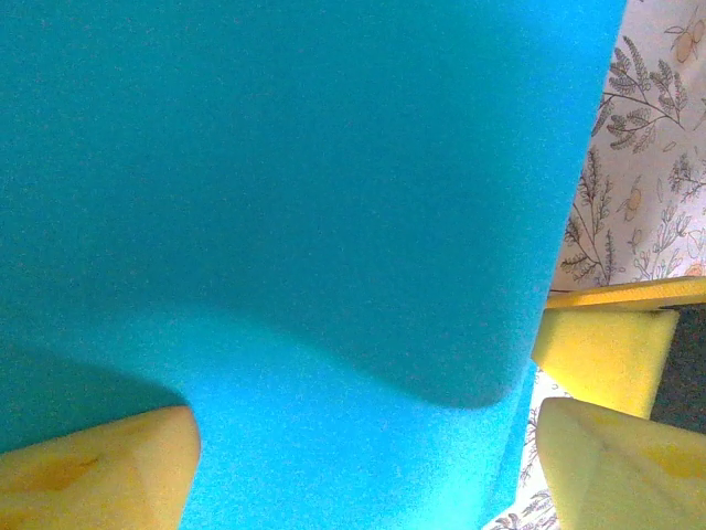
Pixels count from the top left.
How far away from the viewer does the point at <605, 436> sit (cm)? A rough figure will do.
~7 cm
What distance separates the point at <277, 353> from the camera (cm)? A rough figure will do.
~9 cm
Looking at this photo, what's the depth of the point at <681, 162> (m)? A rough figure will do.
~0.19 m
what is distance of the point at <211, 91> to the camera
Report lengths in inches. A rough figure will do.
~3 in
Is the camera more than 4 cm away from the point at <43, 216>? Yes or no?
yes
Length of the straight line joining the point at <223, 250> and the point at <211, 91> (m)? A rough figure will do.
~0.03 m
